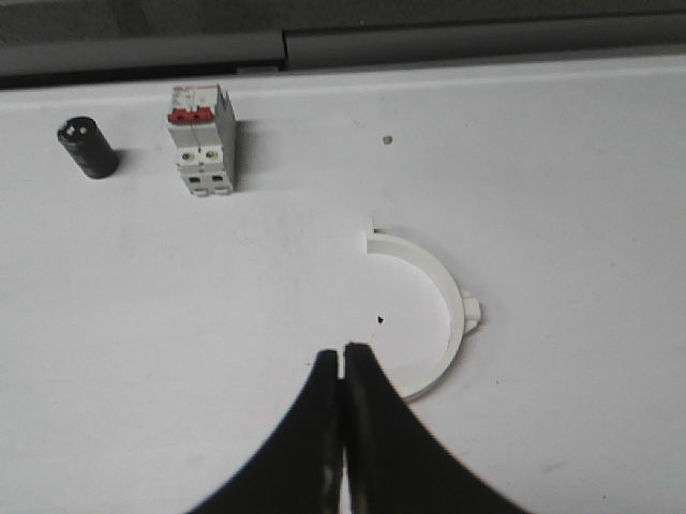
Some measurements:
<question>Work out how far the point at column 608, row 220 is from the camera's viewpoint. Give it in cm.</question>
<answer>About 40.6 cm.</answer>
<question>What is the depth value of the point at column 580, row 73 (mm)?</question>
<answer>About 483 mm.</answer>
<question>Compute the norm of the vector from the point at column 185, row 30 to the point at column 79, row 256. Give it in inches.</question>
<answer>About 7.9 in.</answer>
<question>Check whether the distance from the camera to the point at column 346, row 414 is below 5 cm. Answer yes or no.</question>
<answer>No.</answer>
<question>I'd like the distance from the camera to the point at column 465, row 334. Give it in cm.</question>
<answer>About 36.5 cm.</answer>
